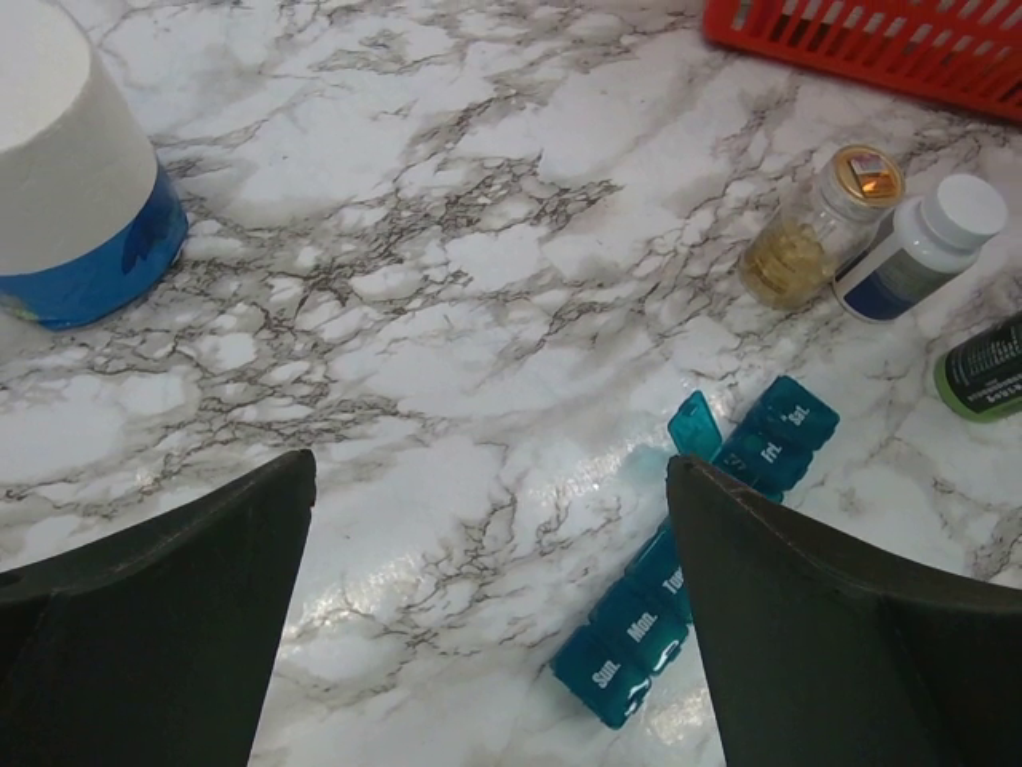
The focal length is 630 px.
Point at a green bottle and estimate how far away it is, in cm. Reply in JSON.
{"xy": [978, 376], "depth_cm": 35.0}
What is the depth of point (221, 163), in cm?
37.6
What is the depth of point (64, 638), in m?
0.07
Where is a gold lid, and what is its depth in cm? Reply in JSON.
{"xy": [867, 174], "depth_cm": 30.6}
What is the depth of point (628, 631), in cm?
28.3
